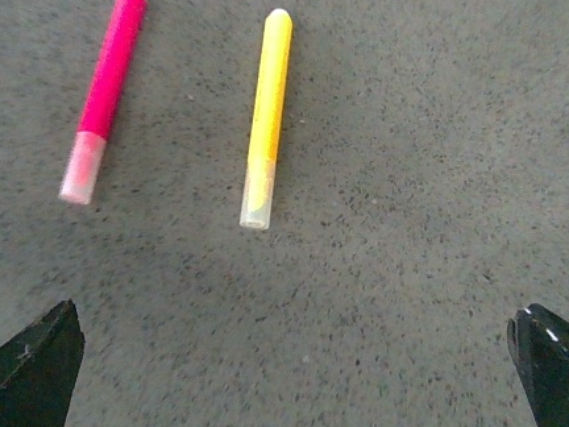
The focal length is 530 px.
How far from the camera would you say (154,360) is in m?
0.24

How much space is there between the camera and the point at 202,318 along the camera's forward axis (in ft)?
0.82

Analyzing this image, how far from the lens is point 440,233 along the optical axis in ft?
0.92

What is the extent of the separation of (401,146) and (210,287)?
0.423ft

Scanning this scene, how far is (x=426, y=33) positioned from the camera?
317 millimetres

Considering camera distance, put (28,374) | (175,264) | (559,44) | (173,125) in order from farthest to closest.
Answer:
(559,44), (173,125), (175,264), (28,374)

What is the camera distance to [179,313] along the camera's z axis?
25.0 centimetres

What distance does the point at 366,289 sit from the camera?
266 mm

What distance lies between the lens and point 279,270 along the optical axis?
0.862ft

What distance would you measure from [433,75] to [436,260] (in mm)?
109

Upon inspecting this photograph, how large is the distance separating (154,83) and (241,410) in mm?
175

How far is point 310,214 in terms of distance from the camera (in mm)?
273

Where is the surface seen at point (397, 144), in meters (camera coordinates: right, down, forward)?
(0.061, -0.038, 0.292)

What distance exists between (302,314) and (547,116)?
18.5 centimetres

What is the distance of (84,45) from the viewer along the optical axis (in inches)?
11.17

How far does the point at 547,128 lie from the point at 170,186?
0.22m

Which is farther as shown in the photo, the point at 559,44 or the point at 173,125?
the point at 559,44

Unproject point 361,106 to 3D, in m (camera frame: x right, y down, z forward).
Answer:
(0.043, -0.060, 0.296)

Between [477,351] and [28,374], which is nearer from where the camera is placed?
[28,374]

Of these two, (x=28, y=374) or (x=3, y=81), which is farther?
(x=3, y=81)

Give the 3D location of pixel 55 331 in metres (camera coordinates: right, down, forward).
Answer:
(-0.039, 0.020, 0.086)

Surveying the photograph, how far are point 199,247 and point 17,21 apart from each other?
167 mm

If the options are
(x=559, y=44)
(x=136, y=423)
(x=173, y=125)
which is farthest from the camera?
(x=559, y=44)
